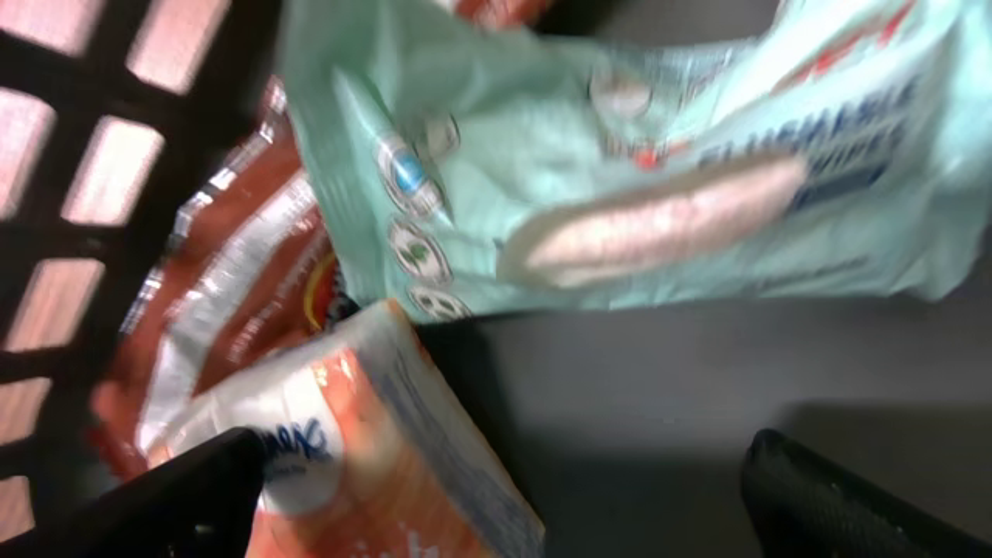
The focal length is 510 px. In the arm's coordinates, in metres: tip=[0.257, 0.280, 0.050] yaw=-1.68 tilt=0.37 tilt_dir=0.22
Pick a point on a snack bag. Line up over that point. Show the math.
Snack bag: at (391, 487)
Where the gripper would land: (511, 401)
Gap right in the image ≈ -0.018 m
Gap up in the image ≈ -0.005 m
Image right, in the arm's axes = (cos(yaw), sin(yaw)) = (cos(-1.68), sin(-1.68)) = (-0.109, -0.994)
Image up, in the arm's axes = (-sin(yaw), cos(yaw)) = (0.994, -0.109)
Move = gap right × image right + gap up × image up = -0.018 × (-0.109, -0.994) + (-0.005) × (0.994, -0.109) = (-0.003, 0.018) m
New position = tip + move = (0.257, 0.280) + (-0.003, 0.018) = (0.254, 0.298) m
Length of the move = √((-0.003)² + 0.018²) = 0.018 m
Lined up before the move (within 0.02 m)? 0.018 < 0.02, so yes
